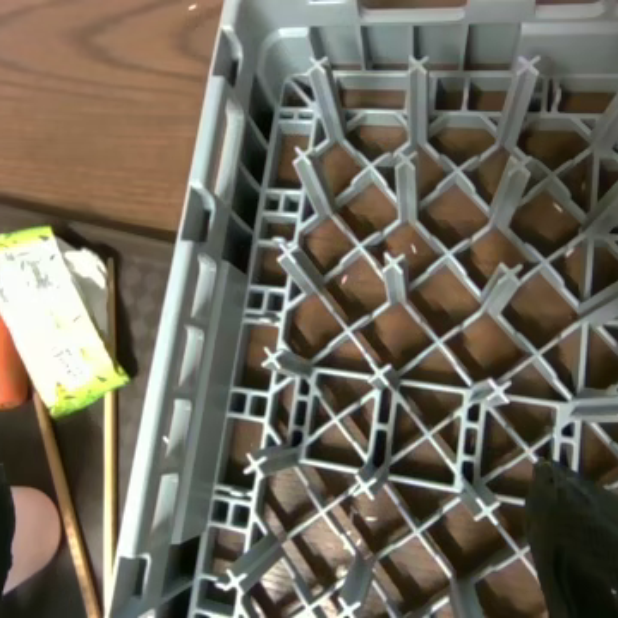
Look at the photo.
| the carrot at (6, 383) ahead of fingertips along the gripper's axis | 25.1 centimeters |
| the carrot at (6, 383) lateral offset from jaws | 18.4 centimeters to the left |
